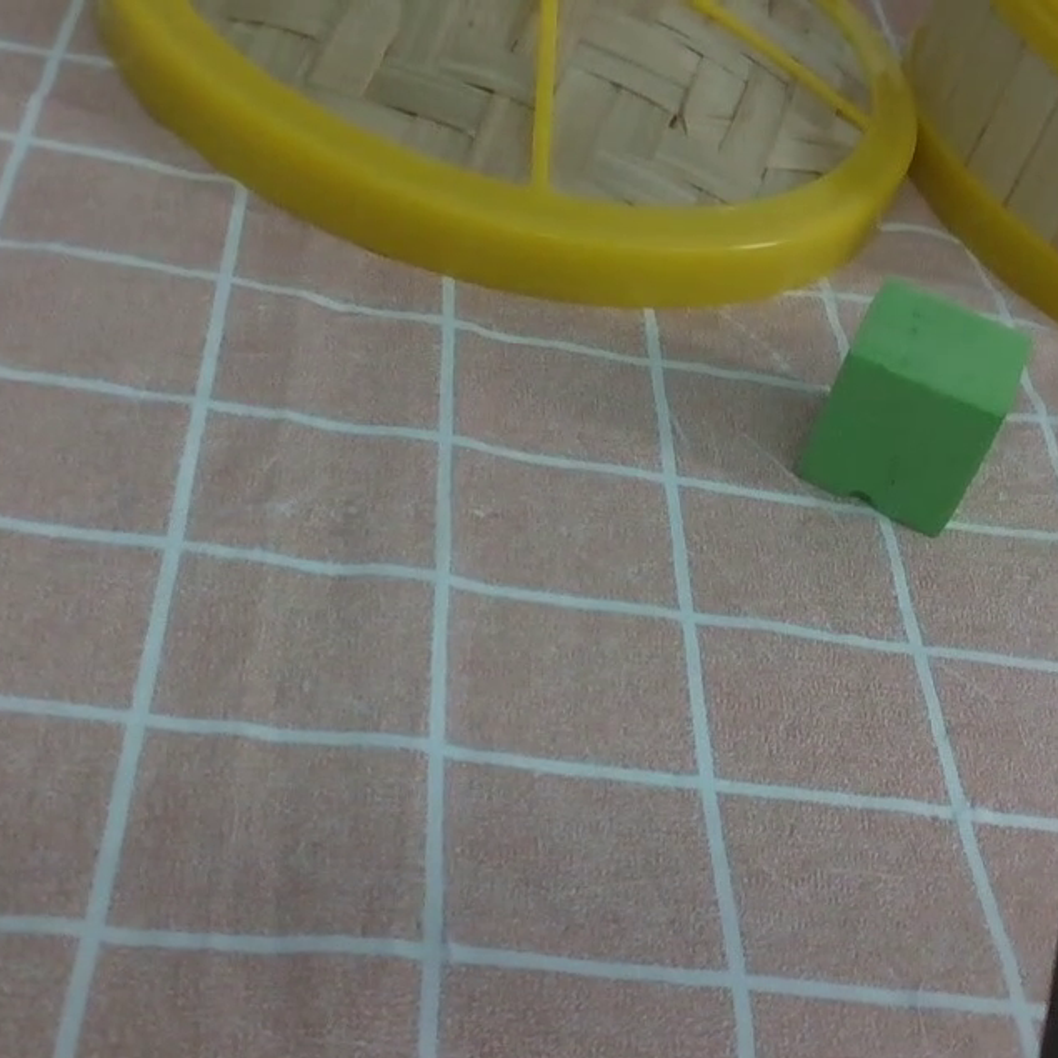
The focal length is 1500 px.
[request] In the real world, how wide is the green cube?
[reply] About 3.4 centimetres.
